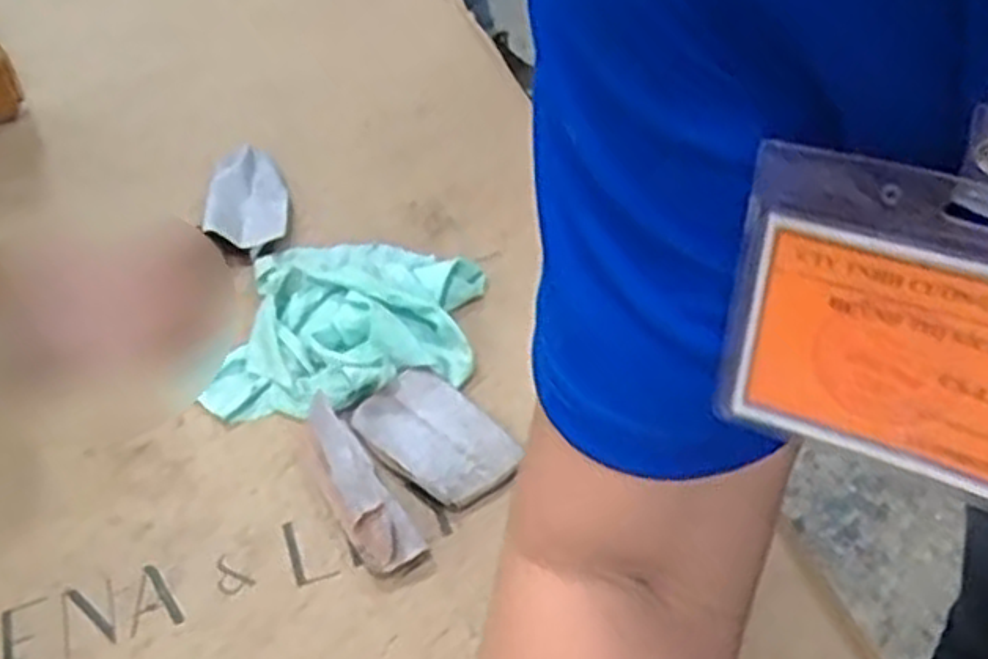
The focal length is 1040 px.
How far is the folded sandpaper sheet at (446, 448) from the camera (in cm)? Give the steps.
Edge pixels: (375, 391), (498, 489)
True span ~ 9.6 cm
Apparent span = sqrt((498 - 375)**2 + (489 - 391)**2) = 157 px
Depth = focal length * true span / apparent span = 1040 * 9.6 / 157 = 63.6 cm
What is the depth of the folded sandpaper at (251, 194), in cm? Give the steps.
Edge pixels: (249, 145), (250, 255)
True span ~ 8.4 cm
Apparent span = sqrt((250 - 249)**2 + (255 - 145)**2) = 110 px
Depth = focal length * true span / apparent span = 1040 * 8.4 / 110 = 79.4 cm
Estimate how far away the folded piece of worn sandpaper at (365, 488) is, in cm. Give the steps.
Edge pixels: (311, 404), (414, 564)
True span ~ 11.2 cm
Apparent span = sqrt((414 - 311)**2 + (564 - 404)**2) = 190 px
Depth = focal length * true span / apparent span = 1040 * 11.2 / 190 = 61.3 cm
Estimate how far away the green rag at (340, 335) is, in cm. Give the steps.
Edge pixels: (200, 393), (474, 371)
True span ~ 18.6 cm
Apparent span = sqrt((474 - 200)**2 + (393 - 371)**2) = 275 px
Depth = focal length * true span / apparent span = 1040 * 18.6 / 275 = 70.3 cm
